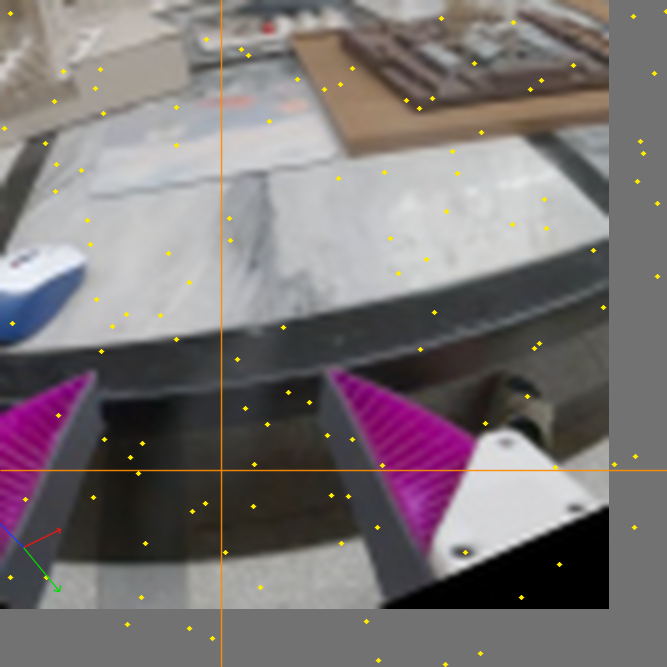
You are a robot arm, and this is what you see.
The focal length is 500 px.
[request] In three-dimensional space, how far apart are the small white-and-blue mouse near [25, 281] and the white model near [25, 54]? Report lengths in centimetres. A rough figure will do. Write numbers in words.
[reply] thirty-nine centimetres
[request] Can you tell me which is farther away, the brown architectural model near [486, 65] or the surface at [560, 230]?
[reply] the brown architectural model near [486, 65]
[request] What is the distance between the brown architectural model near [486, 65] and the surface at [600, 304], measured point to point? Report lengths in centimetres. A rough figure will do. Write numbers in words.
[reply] thirty-six centimetres
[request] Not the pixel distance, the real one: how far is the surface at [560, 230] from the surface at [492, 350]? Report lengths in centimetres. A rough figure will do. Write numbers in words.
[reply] thirteen centimetres
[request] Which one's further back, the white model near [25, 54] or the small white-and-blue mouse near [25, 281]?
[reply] the white model
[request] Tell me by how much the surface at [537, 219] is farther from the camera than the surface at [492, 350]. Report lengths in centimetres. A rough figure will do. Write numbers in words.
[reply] seven centimetres
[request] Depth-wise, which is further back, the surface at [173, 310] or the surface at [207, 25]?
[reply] the surface at [207, 25]
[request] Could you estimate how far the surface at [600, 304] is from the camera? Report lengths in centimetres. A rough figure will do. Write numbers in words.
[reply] thirty-three centimetres
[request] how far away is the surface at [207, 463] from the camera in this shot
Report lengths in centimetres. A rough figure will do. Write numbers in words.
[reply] seventy-four centimetres
